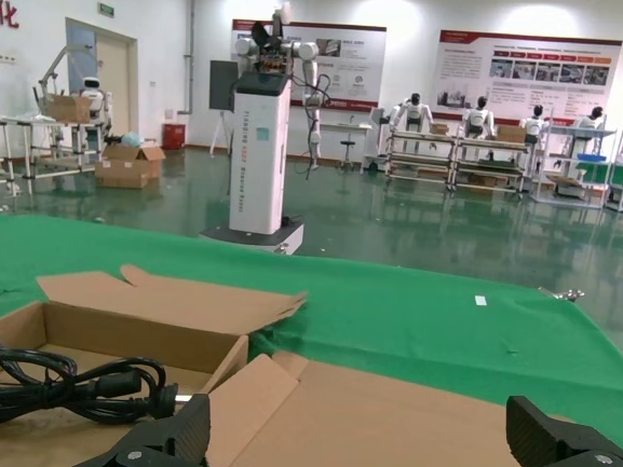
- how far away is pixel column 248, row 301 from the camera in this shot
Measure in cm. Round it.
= 62
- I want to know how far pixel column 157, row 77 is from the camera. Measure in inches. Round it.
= 262
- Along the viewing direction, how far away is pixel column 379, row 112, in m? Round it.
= 6.34
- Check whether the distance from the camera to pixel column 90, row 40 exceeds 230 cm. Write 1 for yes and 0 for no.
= 1
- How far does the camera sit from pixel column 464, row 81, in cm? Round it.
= 617
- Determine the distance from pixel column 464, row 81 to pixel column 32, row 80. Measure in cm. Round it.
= 569
